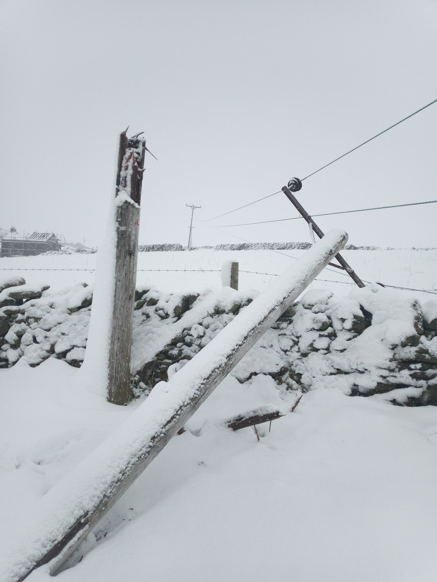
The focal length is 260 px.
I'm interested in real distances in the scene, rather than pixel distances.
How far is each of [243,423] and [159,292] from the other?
192cm

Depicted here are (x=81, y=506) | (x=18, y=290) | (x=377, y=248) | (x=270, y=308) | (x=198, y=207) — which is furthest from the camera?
(x=198, y=207)

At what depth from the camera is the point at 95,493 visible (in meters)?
1.33

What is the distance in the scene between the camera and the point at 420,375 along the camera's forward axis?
2.49 m

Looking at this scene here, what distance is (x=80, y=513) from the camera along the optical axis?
128 centimetres

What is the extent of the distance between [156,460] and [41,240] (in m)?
41.3

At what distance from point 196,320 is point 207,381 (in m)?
1.39

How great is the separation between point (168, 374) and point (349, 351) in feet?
6.18

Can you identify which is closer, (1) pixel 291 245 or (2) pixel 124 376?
(2) pixel 124 376

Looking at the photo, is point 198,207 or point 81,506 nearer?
point 81,506

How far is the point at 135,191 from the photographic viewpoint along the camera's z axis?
9.31 feet

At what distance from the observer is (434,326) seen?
8.49 ft

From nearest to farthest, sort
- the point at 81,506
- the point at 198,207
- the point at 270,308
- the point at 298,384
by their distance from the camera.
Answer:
the point at 81,506 → the point at 270,308 → the point at 298,384 → the point at 198,207

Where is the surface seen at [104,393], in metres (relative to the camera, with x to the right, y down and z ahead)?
(-1.15, 1.04, 2.63)

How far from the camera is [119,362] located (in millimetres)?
2668

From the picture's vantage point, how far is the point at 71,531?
1.24m

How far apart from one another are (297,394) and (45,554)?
225 cm

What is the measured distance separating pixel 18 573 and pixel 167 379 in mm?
2029

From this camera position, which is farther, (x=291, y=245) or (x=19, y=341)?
(x=291, y=245)

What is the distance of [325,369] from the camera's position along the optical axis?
109 inches

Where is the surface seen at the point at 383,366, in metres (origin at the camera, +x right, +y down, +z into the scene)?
(1.62, 0.74, 2.56)

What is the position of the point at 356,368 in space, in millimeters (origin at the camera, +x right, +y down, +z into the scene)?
(1410, 796, 2662)

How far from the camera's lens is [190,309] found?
3.30m
